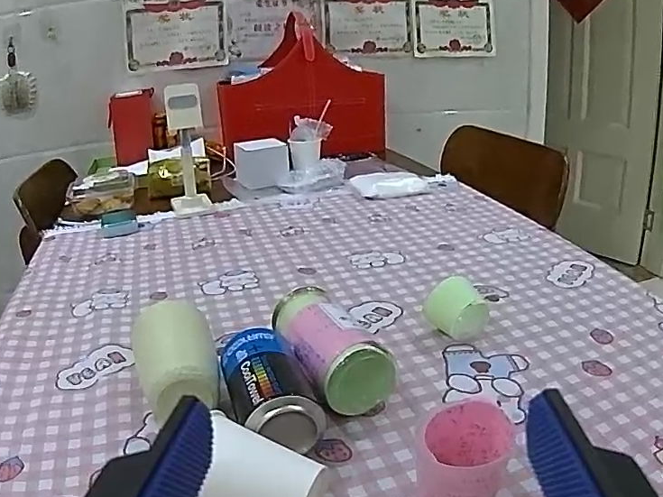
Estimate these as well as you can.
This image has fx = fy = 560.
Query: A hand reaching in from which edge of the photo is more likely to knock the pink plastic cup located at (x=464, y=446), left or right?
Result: right
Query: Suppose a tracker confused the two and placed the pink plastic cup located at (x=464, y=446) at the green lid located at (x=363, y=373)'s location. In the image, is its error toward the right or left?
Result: left
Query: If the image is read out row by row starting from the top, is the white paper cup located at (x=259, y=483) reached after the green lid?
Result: yes
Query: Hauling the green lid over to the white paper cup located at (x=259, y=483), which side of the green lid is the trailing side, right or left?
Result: right
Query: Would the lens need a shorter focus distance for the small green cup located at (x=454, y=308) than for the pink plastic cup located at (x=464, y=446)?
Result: no
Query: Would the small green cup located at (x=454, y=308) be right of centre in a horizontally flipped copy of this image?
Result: no
